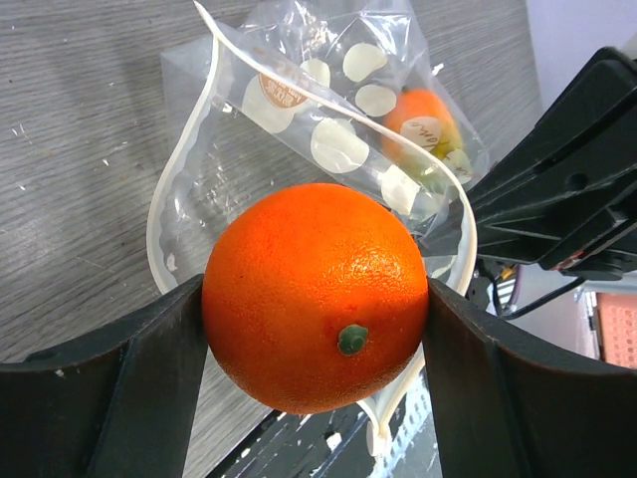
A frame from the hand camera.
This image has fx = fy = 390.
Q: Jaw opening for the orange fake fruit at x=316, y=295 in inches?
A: 2.7 in
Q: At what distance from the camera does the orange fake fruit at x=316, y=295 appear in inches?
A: 4.2 in
